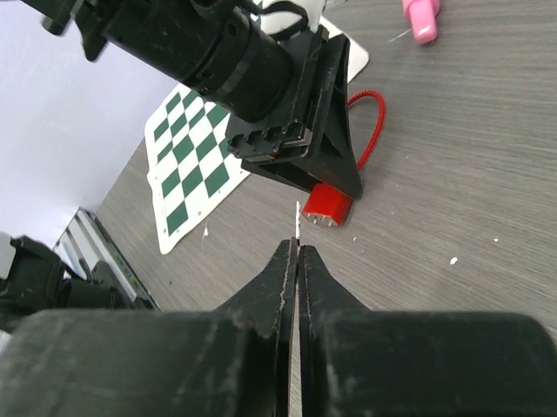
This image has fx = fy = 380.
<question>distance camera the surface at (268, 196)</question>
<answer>39cm</answer>
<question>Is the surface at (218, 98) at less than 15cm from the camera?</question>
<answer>no</answer>
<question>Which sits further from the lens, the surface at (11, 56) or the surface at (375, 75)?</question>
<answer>the surface at (11, 56)</answer>
